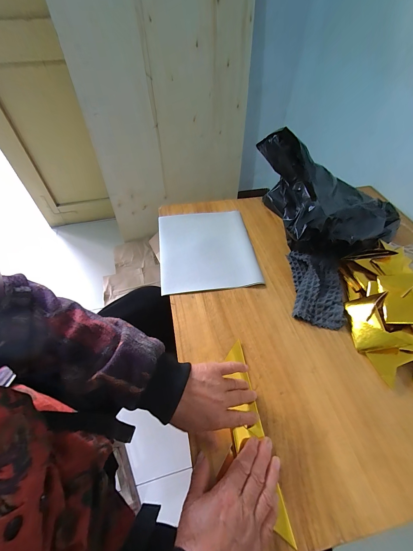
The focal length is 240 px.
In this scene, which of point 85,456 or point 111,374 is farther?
point 85,456

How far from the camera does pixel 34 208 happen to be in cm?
208.8

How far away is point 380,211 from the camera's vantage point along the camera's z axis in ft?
1.715

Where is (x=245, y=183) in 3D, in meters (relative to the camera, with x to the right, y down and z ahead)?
(0.207, -0.495, 1.261)

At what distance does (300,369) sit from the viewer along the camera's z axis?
1.257 ft

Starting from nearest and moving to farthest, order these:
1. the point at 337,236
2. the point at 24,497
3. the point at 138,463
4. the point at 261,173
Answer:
1. the point at 24,497
2. the point at 337,236
3. the point at 138,463
4. the point at 261,173

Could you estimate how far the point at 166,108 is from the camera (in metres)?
0.957

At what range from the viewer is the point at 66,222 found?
119.9 centimetres

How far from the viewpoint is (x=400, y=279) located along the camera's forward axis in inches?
16.70

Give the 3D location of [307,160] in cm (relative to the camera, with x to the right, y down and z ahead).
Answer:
(24.5, -27.8, 57.2)

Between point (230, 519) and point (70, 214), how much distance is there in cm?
129.7

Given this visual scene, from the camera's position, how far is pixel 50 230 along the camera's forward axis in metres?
2.296

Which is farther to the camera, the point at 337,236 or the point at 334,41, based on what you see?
the point at 334,41

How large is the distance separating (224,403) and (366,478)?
20.7 cm

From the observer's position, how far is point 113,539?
0.286m

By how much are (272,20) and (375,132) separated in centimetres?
62.8

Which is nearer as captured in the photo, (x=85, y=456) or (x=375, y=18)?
(x=85, y=456)

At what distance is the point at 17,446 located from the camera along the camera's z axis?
0.198 meters

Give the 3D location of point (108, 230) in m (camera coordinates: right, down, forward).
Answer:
(-0.501, -0.232, 1.207)

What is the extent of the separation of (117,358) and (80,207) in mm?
1130

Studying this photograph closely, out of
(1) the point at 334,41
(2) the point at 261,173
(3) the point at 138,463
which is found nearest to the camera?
(3) the point at 138,463

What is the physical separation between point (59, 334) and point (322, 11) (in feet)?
4.195

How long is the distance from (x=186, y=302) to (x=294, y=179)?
0.394 meters
